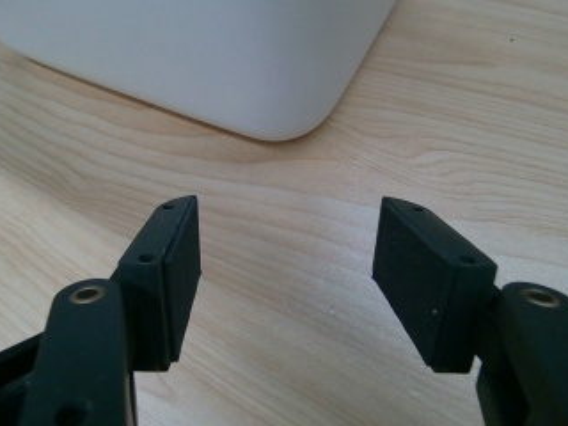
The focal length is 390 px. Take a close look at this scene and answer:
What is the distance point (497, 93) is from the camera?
0.704ft

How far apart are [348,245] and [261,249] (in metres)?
0.040

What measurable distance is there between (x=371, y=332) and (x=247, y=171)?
0.099 m

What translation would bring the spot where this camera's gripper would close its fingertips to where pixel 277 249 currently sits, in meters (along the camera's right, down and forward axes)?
(-0.004, 0.011, 0.068)

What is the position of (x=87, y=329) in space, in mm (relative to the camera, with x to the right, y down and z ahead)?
(-31, 18, 59)

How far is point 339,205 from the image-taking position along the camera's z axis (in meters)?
0.189

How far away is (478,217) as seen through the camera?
7.17 inches

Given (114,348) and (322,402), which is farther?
(322,402)

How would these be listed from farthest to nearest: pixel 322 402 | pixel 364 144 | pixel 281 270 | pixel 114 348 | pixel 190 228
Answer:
1. pixel 364 144
2. pixel 281 270
3. pixel 322 402
4. pixel 190 228
5. pixel 114 348

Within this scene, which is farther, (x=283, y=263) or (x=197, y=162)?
(x=197, y=162)

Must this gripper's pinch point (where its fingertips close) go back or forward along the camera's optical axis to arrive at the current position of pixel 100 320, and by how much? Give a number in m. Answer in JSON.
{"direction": "back", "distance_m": 0.052}

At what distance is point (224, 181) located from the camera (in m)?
0.200

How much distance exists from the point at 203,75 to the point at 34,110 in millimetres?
140

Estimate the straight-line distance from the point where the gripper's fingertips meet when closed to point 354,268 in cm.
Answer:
7.1

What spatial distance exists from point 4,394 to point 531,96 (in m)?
0.250

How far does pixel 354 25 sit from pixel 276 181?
8.0 cm

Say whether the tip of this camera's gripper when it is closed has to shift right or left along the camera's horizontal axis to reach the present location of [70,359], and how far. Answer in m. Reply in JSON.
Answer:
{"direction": "left", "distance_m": 0.031}

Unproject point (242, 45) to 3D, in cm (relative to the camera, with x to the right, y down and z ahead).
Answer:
(-1.6, -6.3, 14.4)

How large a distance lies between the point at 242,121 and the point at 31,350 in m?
0.145

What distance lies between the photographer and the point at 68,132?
0.738 ft

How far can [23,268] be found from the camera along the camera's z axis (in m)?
0.185

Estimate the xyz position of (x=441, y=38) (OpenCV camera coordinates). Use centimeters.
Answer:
(9.4, -10.5, 23.7)

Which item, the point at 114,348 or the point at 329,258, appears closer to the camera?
the point at 114,348

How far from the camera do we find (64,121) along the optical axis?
0.229 meters

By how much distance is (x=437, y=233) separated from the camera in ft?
0.283

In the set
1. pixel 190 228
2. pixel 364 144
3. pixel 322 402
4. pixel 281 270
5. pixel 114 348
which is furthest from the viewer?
pixel 364 144

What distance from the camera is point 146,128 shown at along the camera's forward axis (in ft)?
0.727
